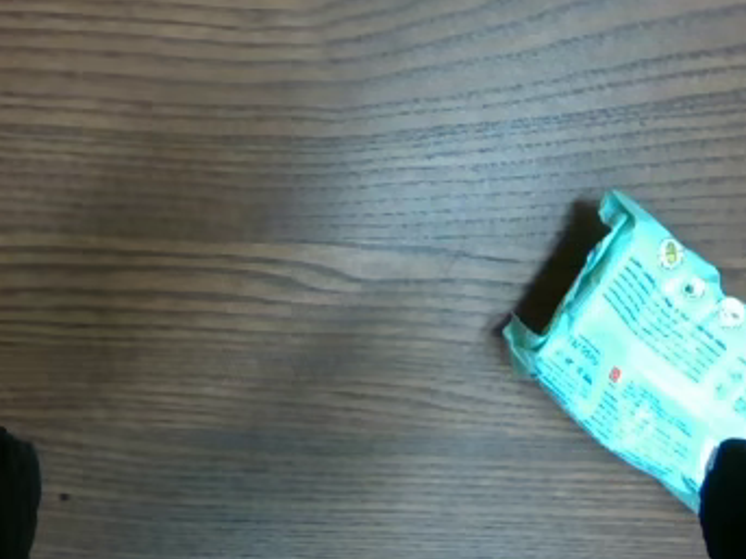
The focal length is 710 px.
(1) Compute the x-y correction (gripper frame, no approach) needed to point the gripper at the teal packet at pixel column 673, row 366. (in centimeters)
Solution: In gripper coordinates, pointing the fingers straight at the teal packet at pixel column 673, row 366 calls for a shift of 11.1 cm right and 8.4 cm down.
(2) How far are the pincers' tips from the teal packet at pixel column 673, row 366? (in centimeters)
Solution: About 19.2 cm from the teal packet at pixel column 673, row 366.
